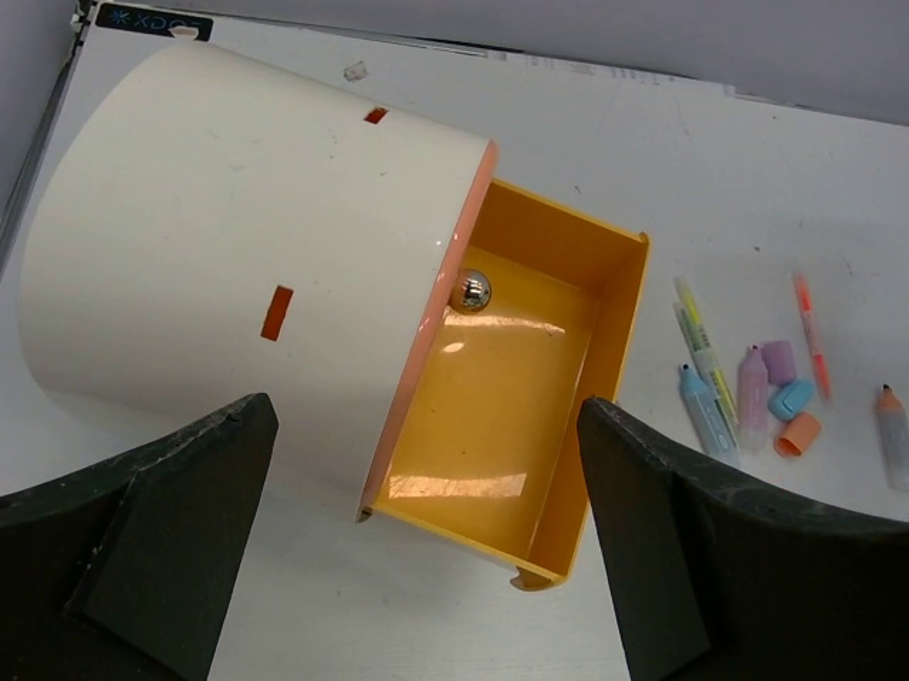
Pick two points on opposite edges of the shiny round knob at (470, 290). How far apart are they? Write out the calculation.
Real size: about 2.1 cm
Edge pixels: (470, 270), (470, 312)
Apparent size = 312 - 270 = 42 px
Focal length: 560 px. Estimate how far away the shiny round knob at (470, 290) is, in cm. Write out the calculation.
Distance = focal length * real size / apparent size = 560 * 2.1 / 42 = 28.0 cm
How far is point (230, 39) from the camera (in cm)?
57.9
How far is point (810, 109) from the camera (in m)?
0.712
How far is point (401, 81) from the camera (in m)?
0.598
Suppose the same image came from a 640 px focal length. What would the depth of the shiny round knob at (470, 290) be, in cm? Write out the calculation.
Distance = focal length * real size / apparent size = 640 * 2.1 / 42 = 32.0 cm
